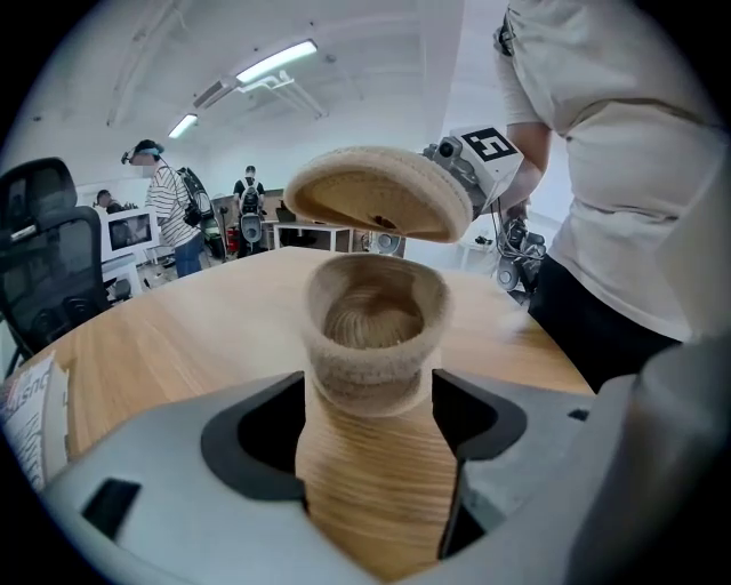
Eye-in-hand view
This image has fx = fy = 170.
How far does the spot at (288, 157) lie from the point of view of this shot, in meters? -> 2.76 meters
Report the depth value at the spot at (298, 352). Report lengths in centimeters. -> 18 centimeters
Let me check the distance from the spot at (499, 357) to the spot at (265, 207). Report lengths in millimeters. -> 4502 millimeters
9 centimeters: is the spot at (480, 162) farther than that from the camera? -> yes
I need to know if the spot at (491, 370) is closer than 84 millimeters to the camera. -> no
